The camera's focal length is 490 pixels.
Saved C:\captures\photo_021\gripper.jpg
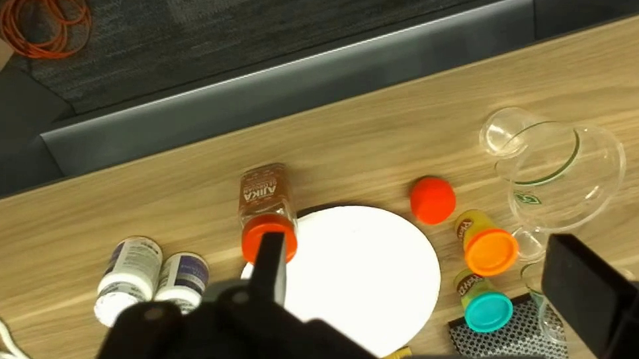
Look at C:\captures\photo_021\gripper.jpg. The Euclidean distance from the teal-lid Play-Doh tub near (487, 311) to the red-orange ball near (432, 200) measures 15.0 cm.
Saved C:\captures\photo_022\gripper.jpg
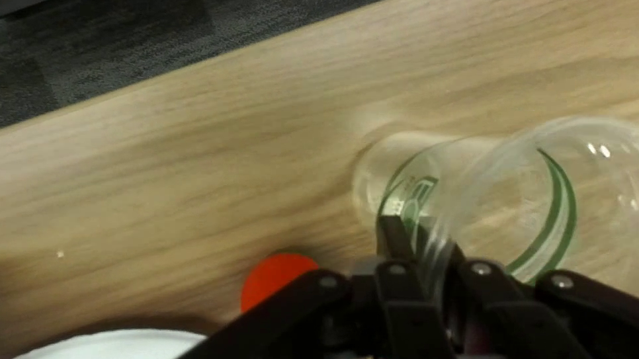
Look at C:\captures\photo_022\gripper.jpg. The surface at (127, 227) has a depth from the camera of 23.0 cm.
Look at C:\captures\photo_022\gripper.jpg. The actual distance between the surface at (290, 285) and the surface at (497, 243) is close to 17.9 cm.
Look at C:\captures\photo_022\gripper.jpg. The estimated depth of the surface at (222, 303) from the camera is 24.7 cm.
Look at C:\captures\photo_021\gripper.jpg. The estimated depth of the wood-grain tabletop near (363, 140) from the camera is 46.3 cm.
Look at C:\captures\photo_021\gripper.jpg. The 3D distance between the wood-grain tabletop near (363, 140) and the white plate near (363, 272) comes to 15.4 cm.
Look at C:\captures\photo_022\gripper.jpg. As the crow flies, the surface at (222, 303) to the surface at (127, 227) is 6.1 cm.
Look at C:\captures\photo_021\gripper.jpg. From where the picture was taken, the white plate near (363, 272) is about 52.9 cm away.
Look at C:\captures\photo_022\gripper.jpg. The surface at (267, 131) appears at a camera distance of 23.3 cm.
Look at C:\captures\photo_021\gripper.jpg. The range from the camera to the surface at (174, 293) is 43.5 cm.
